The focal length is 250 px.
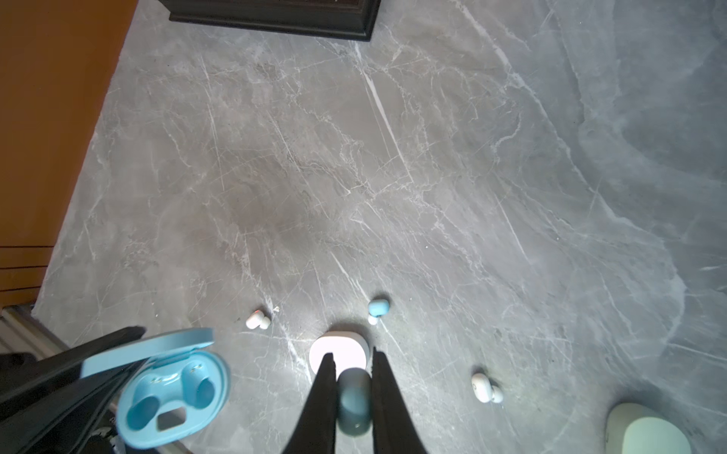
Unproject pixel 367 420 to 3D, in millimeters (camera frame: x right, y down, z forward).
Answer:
(3, 53, 73)

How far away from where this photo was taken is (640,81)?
0.740ft

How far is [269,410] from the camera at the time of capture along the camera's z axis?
29.0 cm

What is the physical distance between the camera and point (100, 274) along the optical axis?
37.5 cm

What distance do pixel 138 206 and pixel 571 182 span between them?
1.726 feet

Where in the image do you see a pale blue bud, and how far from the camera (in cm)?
[353,397], 7.4 cm

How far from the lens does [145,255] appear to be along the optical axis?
0.35 metres

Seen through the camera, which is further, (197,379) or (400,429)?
(197,379)

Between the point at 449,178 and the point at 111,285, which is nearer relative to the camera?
the point at 449,178

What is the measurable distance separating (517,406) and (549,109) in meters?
0.26

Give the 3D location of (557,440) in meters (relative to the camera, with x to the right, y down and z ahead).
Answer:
(0.175, 0.177, 0.220)

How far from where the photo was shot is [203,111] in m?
0.35

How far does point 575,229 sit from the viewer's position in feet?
0.75

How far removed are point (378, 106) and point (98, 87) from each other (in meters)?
0.48

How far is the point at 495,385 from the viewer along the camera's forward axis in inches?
9.24

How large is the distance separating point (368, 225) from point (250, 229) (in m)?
0.15

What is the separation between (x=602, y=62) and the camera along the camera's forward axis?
0.768 ft
